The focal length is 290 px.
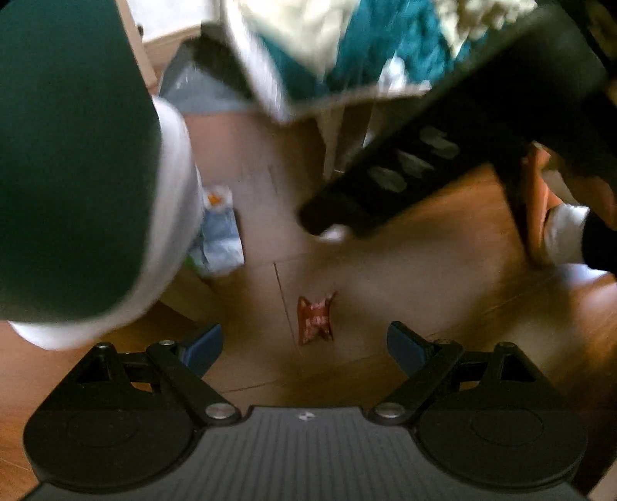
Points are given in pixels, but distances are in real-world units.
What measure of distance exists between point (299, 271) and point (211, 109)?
328mm

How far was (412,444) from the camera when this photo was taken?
49 mm

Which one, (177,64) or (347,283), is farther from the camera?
(177,64)

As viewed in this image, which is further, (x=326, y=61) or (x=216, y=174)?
(x=216, y=174)

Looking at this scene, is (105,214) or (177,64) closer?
(105,214)

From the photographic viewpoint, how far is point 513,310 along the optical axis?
1.110 feet

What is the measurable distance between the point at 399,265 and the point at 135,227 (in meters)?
0.294

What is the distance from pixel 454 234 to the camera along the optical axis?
14.36 inches

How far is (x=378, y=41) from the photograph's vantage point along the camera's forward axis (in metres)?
0.160

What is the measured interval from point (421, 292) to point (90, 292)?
34.5 cm

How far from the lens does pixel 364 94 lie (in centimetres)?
20.8

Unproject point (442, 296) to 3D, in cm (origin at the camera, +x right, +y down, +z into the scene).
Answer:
(17.3, 4.8, 33.6)

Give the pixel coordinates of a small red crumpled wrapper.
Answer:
(314, 318)

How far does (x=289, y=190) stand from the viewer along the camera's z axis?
15.16 inches

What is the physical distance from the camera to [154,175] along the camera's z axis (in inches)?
7.83

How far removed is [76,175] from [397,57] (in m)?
0.236

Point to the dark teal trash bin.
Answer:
(66,154)

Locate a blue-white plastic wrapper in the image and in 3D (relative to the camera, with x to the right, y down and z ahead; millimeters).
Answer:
[220, 234], at (-106, -30, 352)

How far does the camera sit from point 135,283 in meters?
0.205

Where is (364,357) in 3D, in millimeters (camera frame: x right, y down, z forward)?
(67, 114, 317)
